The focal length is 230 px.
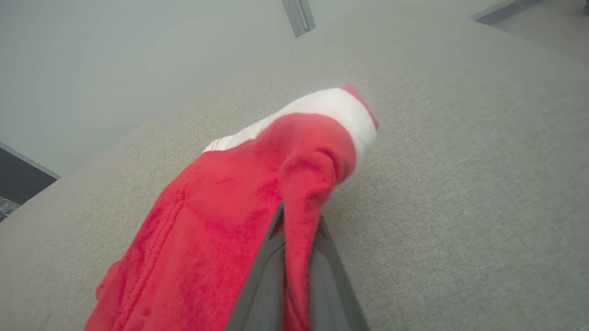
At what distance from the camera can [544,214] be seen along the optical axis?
0.395 ft

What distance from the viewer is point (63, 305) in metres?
0.222

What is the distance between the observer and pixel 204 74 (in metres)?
0.582

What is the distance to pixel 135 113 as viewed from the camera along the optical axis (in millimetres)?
600

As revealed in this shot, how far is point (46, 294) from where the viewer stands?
241 millimetres

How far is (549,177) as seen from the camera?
130 mm

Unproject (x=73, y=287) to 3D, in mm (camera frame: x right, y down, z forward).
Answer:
(-231, 109, 228)

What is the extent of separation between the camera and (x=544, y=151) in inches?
5.41

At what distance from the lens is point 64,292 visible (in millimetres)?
231

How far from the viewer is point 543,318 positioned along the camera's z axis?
0.327 ft
